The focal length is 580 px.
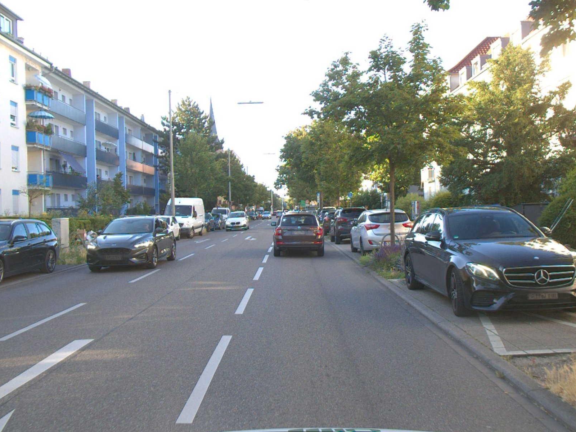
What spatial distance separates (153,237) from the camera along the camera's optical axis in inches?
657

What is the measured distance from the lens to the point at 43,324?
839 centimetres

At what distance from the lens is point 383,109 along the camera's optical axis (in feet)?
54.7

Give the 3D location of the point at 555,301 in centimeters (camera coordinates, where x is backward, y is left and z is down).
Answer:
(-692, -322, 98)

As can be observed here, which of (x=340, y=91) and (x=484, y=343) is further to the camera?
(x=340, y=91)

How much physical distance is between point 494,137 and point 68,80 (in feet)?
121

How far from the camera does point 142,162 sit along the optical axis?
78.0 m

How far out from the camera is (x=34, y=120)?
1634 inches

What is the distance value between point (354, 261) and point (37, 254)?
865cm

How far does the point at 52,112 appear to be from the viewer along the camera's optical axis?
1828 inches

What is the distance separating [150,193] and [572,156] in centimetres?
6204

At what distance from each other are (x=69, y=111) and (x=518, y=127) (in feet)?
127

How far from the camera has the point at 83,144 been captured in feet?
176

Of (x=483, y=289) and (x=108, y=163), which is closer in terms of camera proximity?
(x=483, y=289)

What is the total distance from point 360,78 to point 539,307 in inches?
452

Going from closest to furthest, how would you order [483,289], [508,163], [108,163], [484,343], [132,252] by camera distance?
[484,343] → [483,289] → [132,252] → [508,163] → [108,163]

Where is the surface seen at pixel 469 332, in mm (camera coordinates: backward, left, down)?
(-7089, -2226, 1368)

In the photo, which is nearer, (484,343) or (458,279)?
(484,343)

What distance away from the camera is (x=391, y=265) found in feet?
47.5

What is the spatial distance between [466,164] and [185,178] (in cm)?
2748

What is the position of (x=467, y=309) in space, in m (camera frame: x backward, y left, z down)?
(-7.94, -2.47, 1.23)

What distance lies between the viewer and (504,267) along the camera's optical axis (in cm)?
753

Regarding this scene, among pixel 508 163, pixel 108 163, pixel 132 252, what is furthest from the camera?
pixel 108 163
